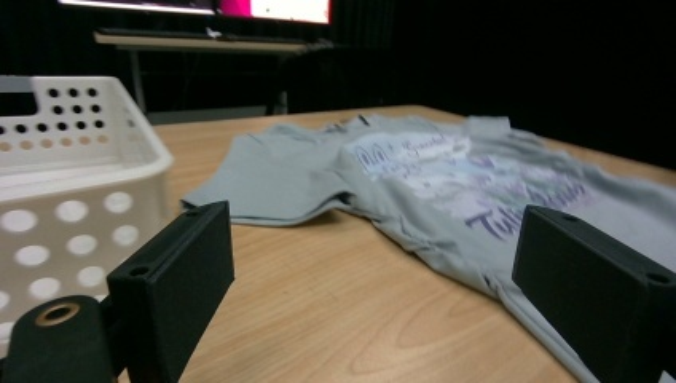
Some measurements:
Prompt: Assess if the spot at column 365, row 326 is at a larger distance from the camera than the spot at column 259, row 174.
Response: no

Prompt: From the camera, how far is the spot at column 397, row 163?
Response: Close to 39.9cm.

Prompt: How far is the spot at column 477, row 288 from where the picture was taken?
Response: Its depth is about 20.4cm.

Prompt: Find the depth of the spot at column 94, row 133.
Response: Close to 31.7cm.

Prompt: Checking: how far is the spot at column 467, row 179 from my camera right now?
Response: That's 36.7cm.

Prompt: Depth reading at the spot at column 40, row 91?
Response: The spot at column 40, row 91 sits about 29.7cm away.

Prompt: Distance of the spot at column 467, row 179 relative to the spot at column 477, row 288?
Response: Approximately 18.6cm.

